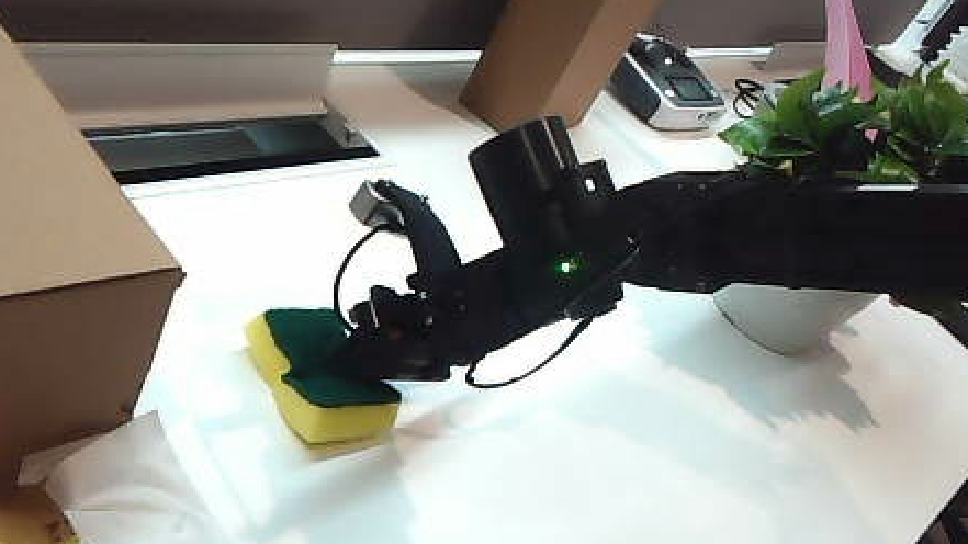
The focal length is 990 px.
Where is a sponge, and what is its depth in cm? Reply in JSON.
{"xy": [328, 409], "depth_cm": 61.5}
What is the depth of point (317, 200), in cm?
84.0
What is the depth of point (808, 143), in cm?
89.9
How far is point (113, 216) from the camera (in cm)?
43.0
